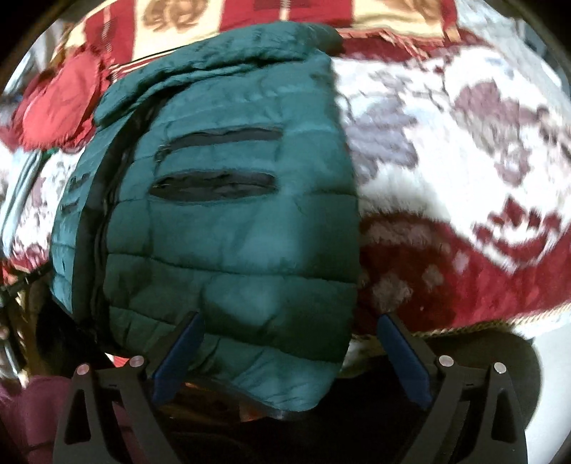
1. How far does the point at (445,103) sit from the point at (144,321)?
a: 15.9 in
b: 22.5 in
a: 15.9 in
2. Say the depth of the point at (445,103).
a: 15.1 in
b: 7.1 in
b: 7.1 in
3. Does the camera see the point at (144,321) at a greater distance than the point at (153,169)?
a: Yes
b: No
b: No
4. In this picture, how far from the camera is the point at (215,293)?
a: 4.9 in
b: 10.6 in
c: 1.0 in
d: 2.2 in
a: 4.9 in
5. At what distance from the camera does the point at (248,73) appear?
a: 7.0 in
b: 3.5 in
a: 7.0 in
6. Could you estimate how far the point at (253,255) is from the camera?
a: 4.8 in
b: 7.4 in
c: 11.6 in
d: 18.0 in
a: 4.8 in
